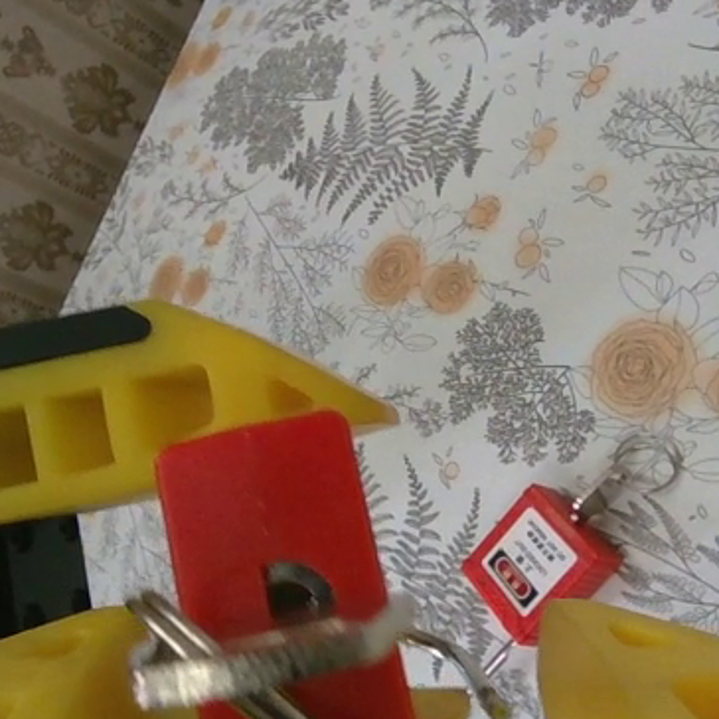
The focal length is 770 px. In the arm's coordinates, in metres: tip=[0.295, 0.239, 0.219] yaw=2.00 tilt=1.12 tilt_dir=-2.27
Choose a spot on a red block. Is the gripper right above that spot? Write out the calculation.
Red block: at (261, 494)
Going straight down, the gripper lands at: (345, 639)
Offset right in the picture ≈ 0.011 m (measured parallel to the ground, though from here the point appears left of the landing spot)
Offset up in the picture ≈ 0.009 m
Picture right, in the arm's axes = (cos(yaw), sin(yaw)) = (cos(2.00), sin(2.00)) = (-0.416, 0.909)
Picture up, in the arm's axes = (-sin(yaw), cos(yaw)) = (-0.909, -0.416)
Move = offset right × picture right + offset up × picture up = 0.011 × (-0.416, 0.909) + 0.009 × (-0.909, -0.416) = (-0.013, 0.006) m
Goal = tip + move = (0.295, 0.239) + (-0.013, 0.006) = (0.282, 0.245) m
Length of the move = √((-0.013)² + 0.006²) = 0.014 m
Lined up (within 0.02 m)? 0.014 < 0.02, so yes
